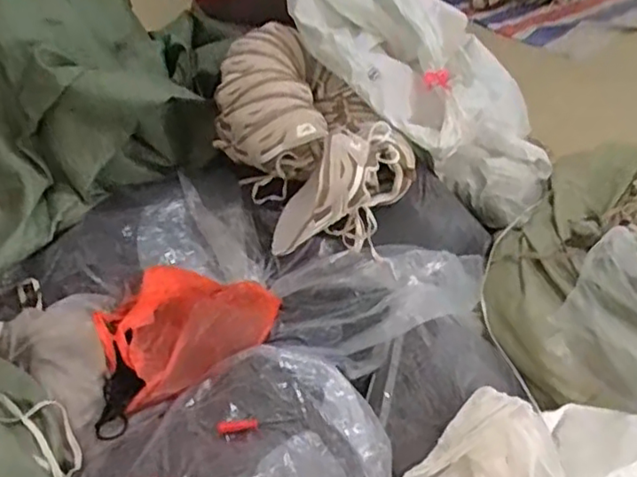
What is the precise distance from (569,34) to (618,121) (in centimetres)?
44.8

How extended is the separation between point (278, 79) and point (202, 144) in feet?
0.96

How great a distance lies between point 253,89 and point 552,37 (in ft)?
5.59

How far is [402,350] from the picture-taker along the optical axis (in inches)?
36.30

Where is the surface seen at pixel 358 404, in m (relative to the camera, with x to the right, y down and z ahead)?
(0.054, 0.222, 0.839)

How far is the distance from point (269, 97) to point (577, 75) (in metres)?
1.51

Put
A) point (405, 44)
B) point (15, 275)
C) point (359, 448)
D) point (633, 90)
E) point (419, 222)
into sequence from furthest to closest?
point (633, 90) → point (405, 44) → point (419, 222) → point (15, 275) → point (359, 448)

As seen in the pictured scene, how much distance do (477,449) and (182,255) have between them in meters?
0.55

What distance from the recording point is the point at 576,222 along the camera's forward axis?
3.649 feet

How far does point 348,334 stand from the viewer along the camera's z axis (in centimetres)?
96.0

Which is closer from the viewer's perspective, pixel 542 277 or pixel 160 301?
pixel 160 301

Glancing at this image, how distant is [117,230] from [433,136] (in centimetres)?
55.3

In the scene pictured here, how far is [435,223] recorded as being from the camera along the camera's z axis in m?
1.19

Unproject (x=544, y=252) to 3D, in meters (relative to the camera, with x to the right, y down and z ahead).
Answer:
(0.392, 0.024, 1.088)

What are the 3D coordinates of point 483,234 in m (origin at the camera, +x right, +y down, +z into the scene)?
(0.314, -0.008, 1.191)

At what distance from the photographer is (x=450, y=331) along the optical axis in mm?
935

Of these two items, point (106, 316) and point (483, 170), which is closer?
point (106, 316)

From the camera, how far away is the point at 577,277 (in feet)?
3.35

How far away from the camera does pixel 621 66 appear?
217.9cm

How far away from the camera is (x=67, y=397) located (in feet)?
2.73

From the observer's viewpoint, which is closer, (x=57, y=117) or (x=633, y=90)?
(x=57, y=117)

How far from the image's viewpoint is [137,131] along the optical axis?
3.769 ft

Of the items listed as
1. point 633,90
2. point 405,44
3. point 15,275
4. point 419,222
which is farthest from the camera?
point 633,90
